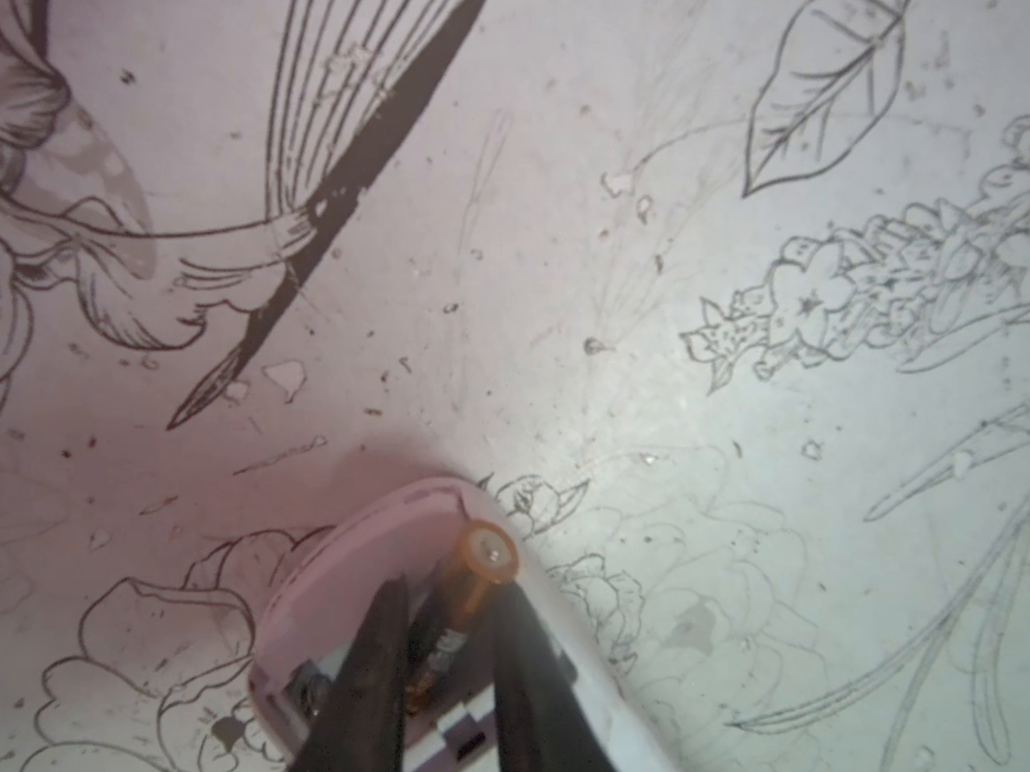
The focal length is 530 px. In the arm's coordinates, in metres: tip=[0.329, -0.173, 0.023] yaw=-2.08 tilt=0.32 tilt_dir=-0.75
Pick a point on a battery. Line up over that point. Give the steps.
Battery: pixel (481, 566)
Spot straight below the gripper: (444, 618)
Offset right in the picture ≈ 0.005 m
Offset up in the picture ≈ 0.013 m
Picture right, in the arm's axes = (cos(yaw), sin(yaw)) = (cos(-2.08), sin(-2.08)) = (-0.487, -0.873)
Picture up, in the arm's axes = (-sin(yaw), cos(yaw)) = (0.873, -0.487)
Move = offset right × picture right + offset up × picture up = 0.005 × (-0.487, -0.873) + 0.013 × (0.873, -0.487) = (0.009, -0.011) m
New position = tip + move = (0.329, -0.173) + (0.009, -0.011) = (0.338, -0.184) m
Distance to move = √(0.009² + (-0.011)²) = 0.014 m
Lined up already (within 0.02 m)? 0.014 < 0.02, so yes
